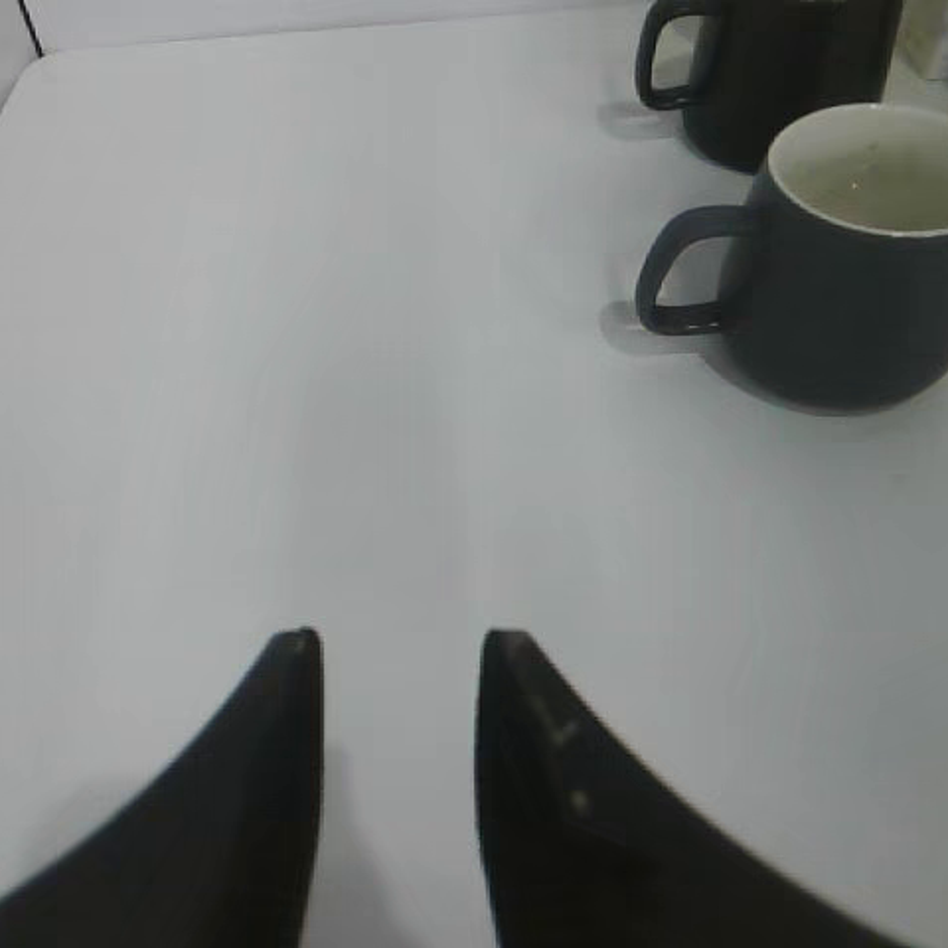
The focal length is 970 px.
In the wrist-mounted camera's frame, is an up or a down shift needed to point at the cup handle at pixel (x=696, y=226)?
up

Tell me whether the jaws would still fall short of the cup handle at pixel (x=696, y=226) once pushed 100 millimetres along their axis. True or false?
true

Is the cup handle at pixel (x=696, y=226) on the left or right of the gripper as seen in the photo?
right

